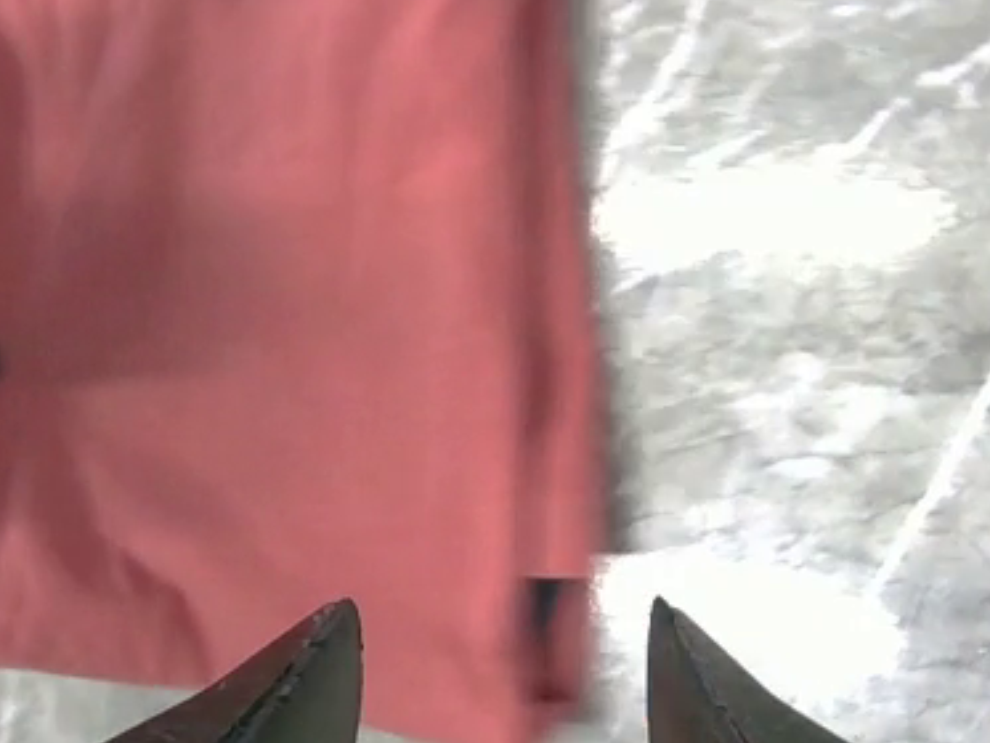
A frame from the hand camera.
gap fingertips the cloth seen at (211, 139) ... 0.223 metres
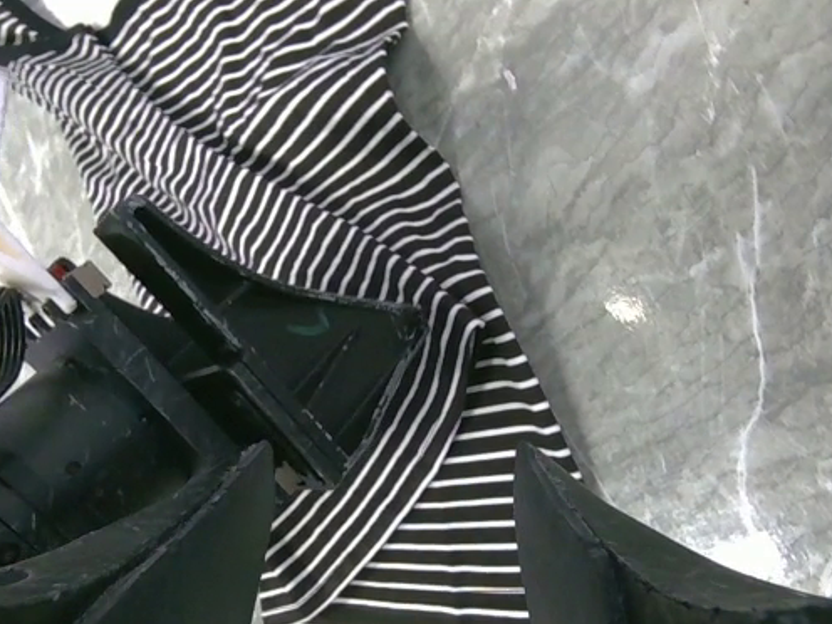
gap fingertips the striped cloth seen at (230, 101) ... 0.276 metres
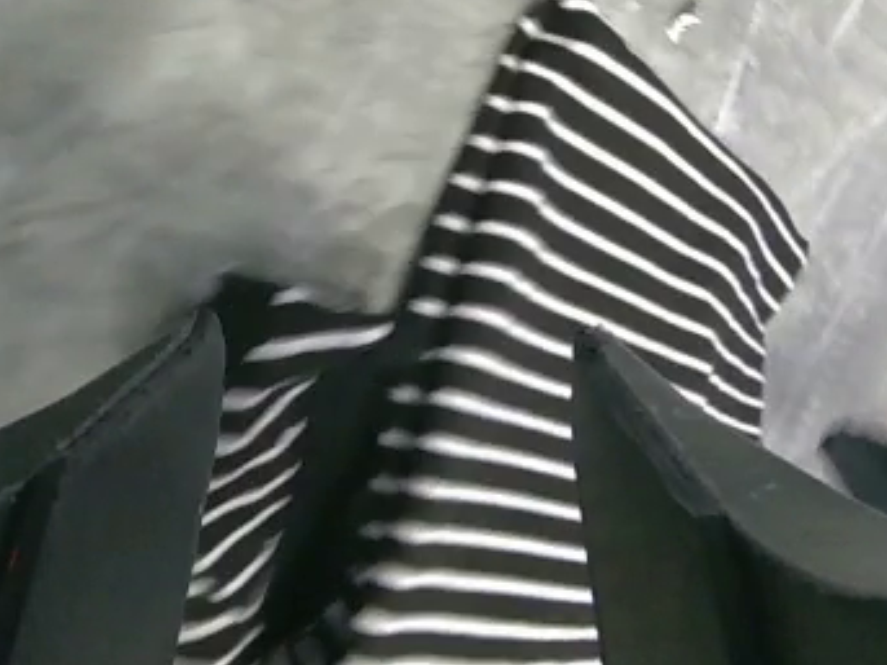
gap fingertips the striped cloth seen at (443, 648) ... 0.114 metres
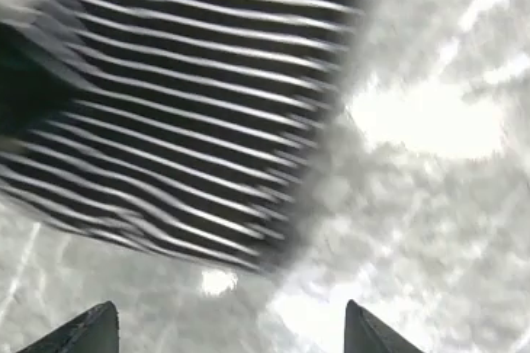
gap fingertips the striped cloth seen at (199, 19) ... 0.221 metres
